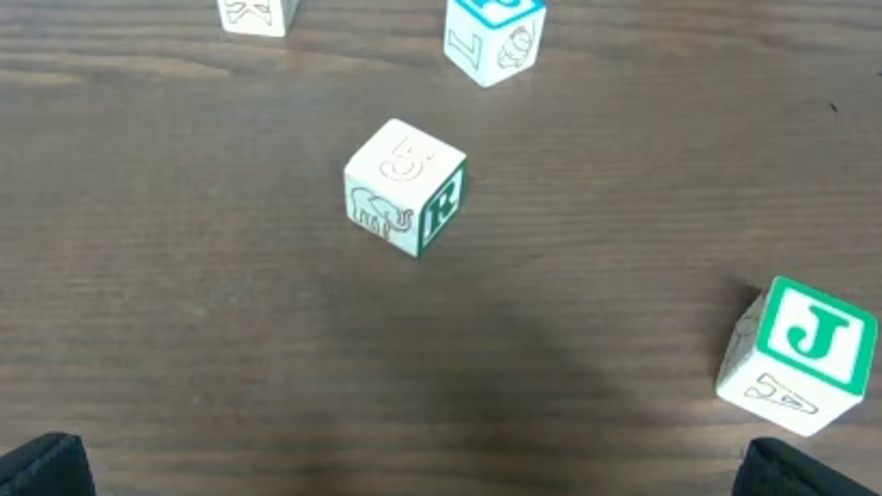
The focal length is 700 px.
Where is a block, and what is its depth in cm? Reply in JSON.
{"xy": [801, 350], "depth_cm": 19.3}
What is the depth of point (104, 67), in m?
0.30
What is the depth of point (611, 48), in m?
0.31
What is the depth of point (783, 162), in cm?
27.6
